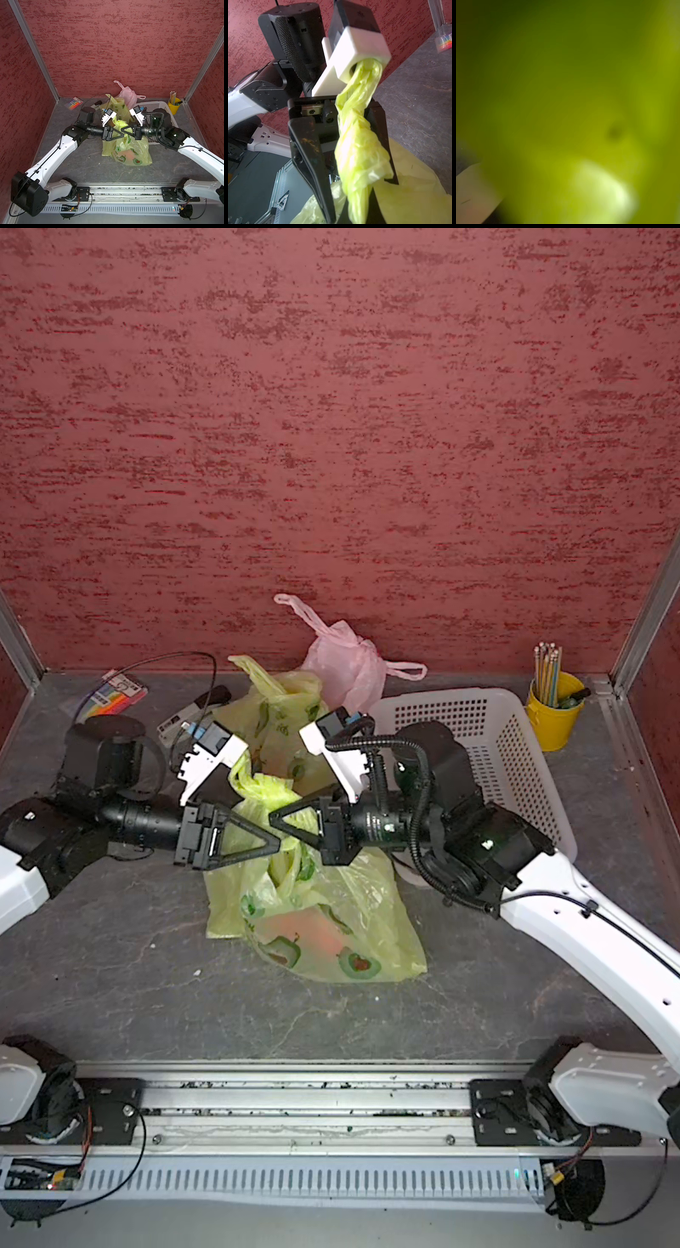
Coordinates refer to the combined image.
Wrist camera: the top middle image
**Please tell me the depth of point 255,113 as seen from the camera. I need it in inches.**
10.1 inches

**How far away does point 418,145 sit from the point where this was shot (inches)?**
14.2 inches

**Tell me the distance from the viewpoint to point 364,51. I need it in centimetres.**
7.6 centimetres

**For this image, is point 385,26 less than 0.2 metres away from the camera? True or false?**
false

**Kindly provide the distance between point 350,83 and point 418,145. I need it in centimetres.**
37.6 centimetres

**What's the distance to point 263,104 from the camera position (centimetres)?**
23.1 centimetres

